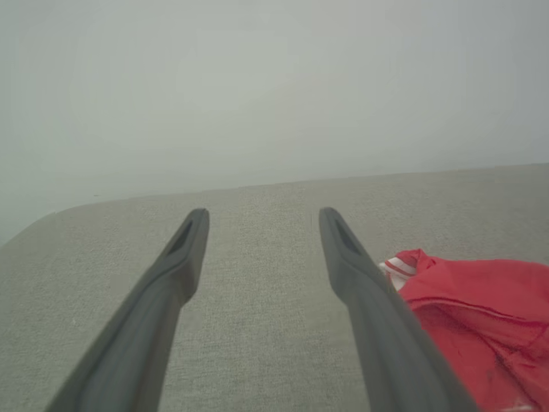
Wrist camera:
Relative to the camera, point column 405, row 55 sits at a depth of 54.4 cm.
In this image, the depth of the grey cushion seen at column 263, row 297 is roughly 26.0 cm.
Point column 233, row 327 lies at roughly 23.6 cm from the camera.
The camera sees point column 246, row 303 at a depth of 25.5 cm.
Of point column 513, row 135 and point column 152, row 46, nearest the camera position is point column 152, row 46.
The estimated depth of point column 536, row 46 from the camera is 55.7 cm.
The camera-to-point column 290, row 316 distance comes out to 24.2 cm.
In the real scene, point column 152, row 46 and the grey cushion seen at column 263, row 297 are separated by 49.4 cm, point to point.
